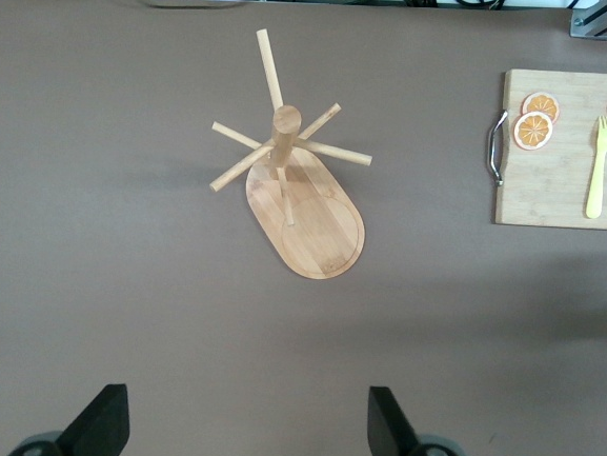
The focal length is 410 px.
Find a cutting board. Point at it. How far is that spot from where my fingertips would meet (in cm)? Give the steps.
Where the fingertips would meet: at (248, 410), depth ≈ 16.4 cm
Cutting board: at (542, 193), depth ≈ 63.2 cm
Ahead = object depth - fingertip depth = 63.2 - 16.4 = 46.8 cm
Right of the fingertips ≈ 43.0 cm
Down from the fingertips ≈ -16.0 cm
Straight-line distance = sqrt(ahead^2 + right^2 + down^2) = sqrt(46.8^2 + 43.0^2 + (-16.0)^2) = 65.5 cm
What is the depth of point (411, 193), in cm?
64.2
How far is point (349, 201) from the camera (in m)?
0.629
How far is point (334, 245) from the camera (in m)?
0.631
